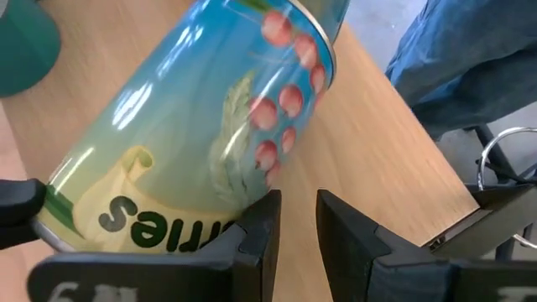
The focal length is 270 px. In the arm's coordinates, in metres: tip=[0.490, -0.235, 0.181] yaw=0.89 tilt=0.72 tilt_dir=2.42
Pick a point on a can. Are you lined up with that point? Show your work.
Can: pixel (172, 163)
Where the gripper would land, going straight down: (289, 212)
Error right in the image: about -0.040 m
Error up in the image: about 0.003 m
Image right, in the arm's axes = (cos(yaw), sin(yaw)) = (cos(0.89), sin(0.89)) = (0.629, 0.777)
Image up, in the arm's axes = (-sin(yaw), cos(yaw)) = (-0.777, 0.629)
Move = error right * image right + error up * image up = -0.040 * (0.629, 0.777) + 0.003 * (-0.777, 0.629) = (-0.027, -0.029) m
New position = tip + move = (0.490, -0.235) + (-0.027, -0.029) = (0.463, -0.264) m
Length of the move = sqrt((-0.027)^2 + (-0.029)^2) = 0.040 m
Lined up (within 0.02 m)? 0.040 >= 0.02, so no
